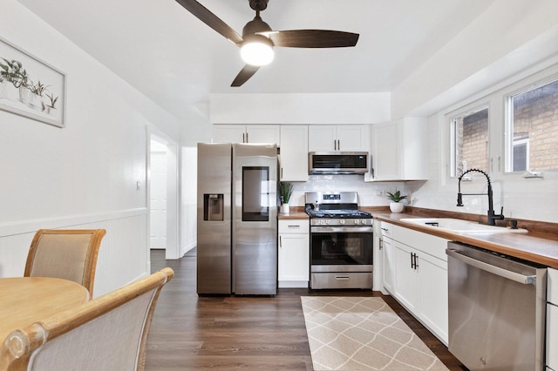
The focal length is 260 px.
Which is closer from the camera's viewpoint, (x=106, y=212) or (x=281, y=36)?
(x=281, y=36)

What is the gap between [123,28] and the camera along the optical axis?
209cm

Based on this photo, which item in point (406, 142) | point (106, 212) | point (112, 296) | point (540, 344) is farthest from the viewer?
point (406, 142)

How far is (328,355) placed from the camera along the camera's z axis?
1889 millimetres

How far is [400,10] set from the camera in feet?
6.13

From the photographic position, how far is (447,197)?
2.82 m

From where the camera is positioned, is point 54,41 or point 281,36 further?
point 54,41

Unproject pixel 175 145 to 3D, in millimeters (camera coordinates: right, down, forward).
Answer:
(-1799, -691, 4547)

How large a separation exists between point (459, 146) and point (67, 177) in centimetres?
380

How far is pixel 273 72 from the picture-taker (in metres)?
2.88

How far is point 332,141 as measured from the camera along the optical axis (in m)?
3.55

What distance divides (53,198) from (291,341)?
221 cm

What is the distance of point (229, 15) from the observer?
75.5 inches

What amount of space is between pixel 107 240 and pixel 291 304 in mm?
2036

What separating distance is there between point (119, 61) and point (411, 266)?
3.43 meters

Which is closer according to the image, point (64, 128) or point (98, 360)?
point (98, 360)

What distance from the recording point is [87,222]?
2428mm

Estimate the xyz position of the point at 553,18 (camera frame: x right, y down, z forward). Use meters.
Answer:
(1.48, -0.90, 1.41)

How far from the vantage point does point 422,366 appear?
178 cm

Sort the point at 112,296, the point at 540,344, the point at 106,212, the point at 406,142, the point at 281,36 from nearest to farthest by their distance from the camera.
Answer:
1. the point at 112,296
2. the point at 540,344
3. the point at 281,36
4. the point at 106,212
5. the point at 406,142

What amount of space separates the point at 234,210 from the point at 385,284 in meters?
1.92

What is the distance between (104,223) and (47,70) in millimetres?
1438

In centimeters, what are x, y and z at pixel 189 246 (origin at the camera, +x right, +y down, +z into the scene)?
(-174, 120, 508)
